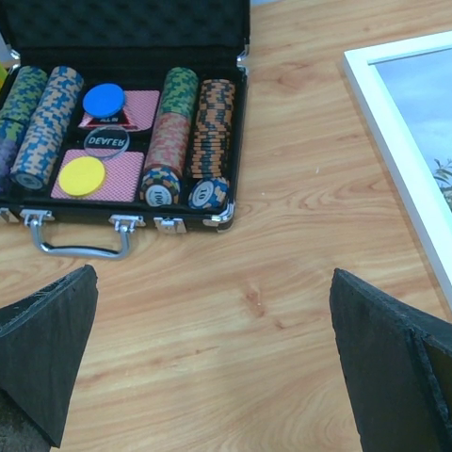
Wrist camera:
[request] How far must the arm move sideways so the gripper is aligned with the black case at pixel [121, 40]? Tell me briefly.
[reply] Something like 11.3 cm left.
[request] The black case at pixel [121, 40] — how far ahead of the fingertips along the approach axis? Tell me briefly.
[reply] Something like 40.1 cm.
